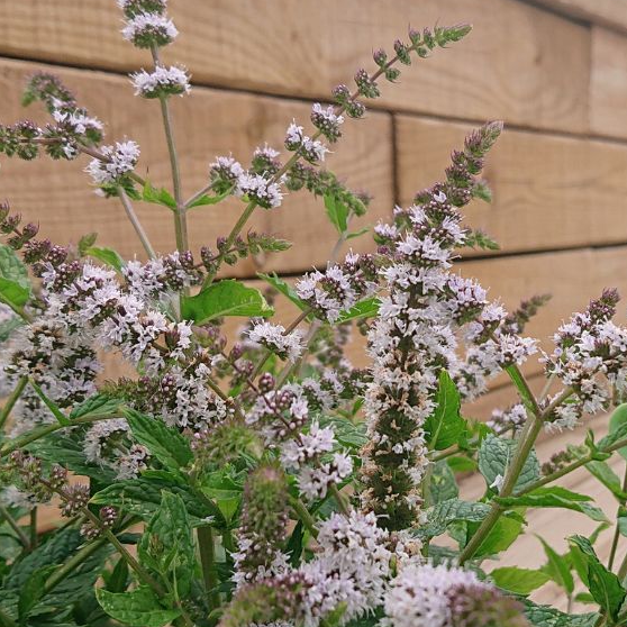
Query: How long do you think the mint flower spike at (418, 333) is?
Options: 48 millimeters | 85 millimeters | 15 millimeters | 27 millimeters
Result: 85 millimeters
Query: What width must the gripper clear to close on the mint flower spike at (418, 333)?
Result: 18 millimeters
